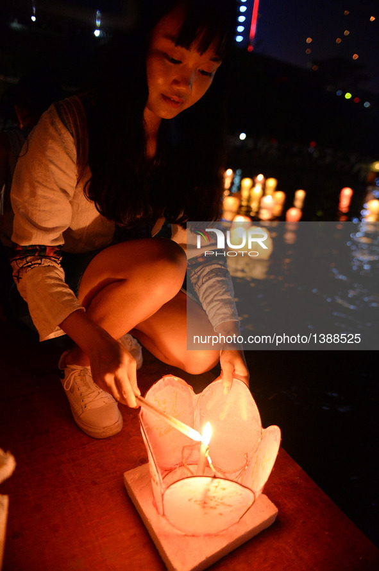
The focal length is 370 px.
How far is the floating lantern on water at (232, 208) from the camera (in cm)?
457.4
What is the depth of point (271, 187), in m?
6.297
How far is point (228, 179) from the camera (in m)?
6.051
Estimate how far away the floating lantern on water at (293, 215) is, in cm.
485.0
